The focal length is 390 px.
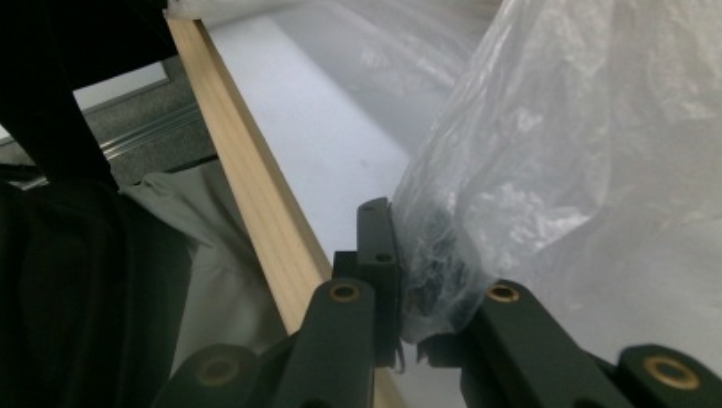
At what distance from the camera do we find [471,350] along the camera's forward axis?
72 mm

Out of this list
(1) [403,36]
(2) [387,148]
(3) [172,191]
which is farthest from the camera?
(3) [172,191]

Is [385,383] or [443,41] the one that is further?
[443,41]

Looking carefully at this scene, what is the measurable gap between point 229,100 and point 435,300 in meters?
0.22

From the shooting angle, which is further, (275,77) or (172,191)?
(172,191)

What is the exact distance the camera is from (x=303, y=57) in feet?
0.85

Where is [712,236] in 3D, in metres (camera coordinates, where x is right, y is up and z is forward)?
(0.129, -0.012, 0.140)

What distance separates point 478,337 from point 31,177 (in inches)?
60.61

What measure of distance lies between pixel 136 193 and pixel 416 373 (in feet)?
1.00

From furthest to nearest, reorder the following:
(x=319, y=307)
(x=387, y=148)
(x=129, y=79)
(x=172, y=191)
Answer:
(x=129, y=79) > (x=172, y=191) > (x=387, y=148) > (x=319, y=307)

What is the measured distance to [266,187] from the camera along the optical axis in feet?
0.67

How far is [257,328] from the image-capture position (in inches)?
9.67

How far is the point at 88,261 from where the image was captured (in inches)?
9.96

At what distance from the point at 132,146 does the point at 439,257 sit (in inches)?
57.21

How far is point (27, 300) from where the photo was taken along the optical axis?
0.22 meters

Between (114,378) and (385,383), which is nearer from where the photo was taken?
(385,383)

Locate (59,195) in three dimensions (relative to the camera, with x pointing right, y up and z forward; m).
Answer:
(-0.250, 0.007, 0.321)

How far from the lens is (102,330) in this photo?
222 millimetres

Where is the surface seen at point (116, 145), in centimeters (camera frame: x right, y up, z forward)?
(-82.7, 19.9, 131.4)

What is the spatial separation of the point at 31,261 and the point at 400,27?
11.04 inches

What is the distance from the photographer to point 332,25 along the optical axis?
0.28 meters

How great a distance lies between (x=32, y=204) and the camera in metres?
0.28

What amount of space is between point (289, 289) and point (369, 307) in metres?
0.11
